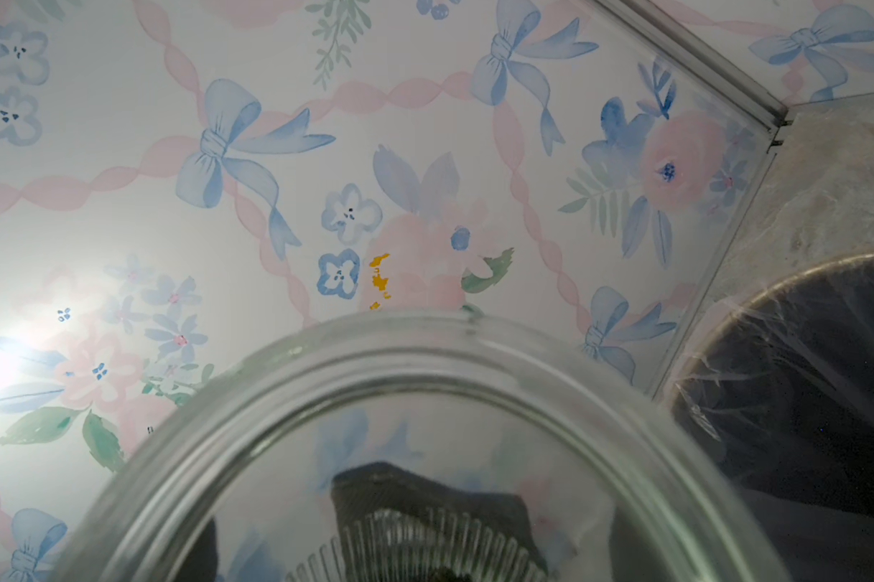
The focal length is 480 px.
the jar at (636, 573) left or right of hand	right
